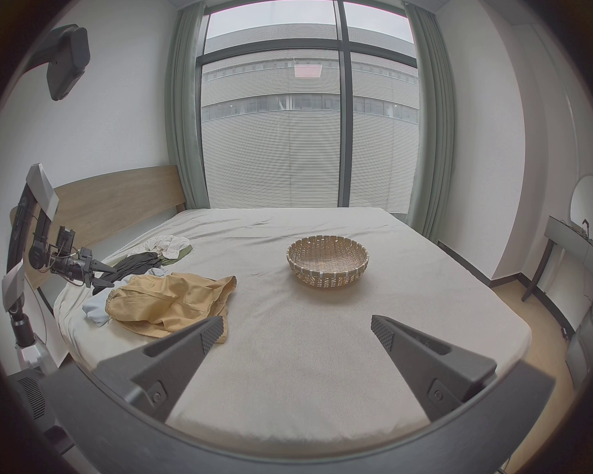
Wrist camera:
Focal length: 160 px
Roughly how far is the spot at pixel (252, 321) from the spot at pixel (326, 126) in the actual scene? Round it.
About 159cm.
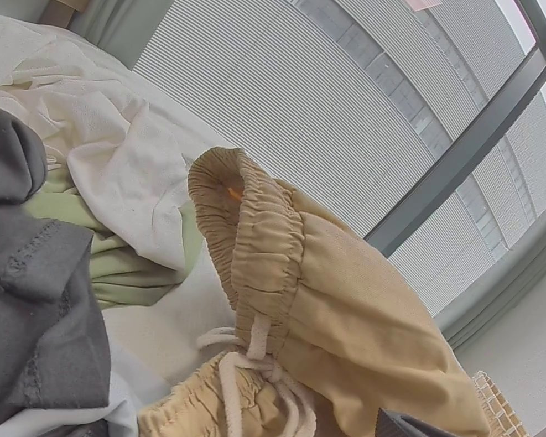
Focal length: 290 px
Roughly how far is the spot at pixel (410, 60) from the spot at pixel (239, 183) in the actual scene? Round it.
About 114cm.
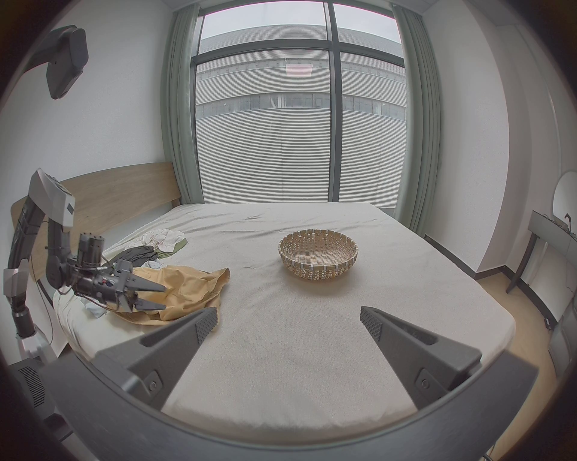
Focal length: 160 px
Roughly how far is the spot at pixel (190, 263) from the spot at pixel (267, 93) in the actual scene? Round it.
About 158cm.
